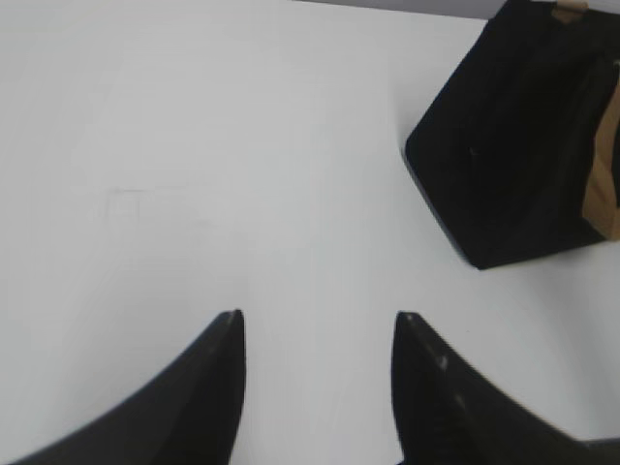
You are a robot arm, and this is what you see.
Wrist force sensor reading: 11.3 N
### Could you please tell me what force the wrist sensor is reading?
The wrist force sensor is reading 11.3 N.

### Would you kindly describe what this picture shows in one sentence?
Two dark gripper fingers point over a mostly bare white surface, with a black, angular object with some tan parts at the top right.

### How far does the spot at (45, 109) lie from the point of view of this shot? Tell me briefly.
Roughly 44.4 cm from the viewpoint.

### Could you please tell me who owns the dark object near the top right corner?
Sorry, the photo can't show that.

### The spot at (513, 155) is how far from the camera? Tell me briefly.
36.9 cm or so.

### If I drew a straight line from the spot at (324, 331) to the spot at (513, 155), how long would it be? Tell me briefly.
Close to 19.8 cm.

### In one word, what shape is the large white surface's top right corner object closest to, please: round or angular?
Angular

